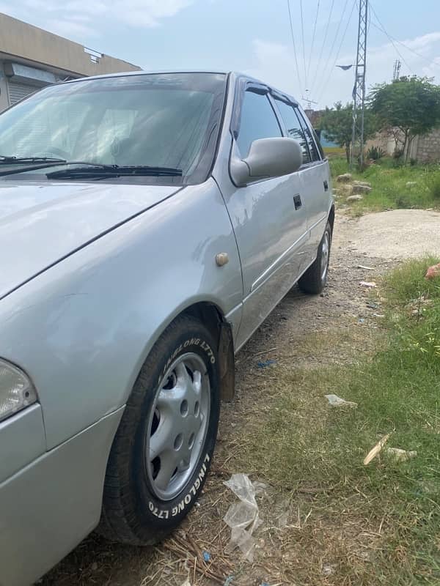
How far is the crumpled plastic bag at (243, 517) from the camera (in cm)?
192.8
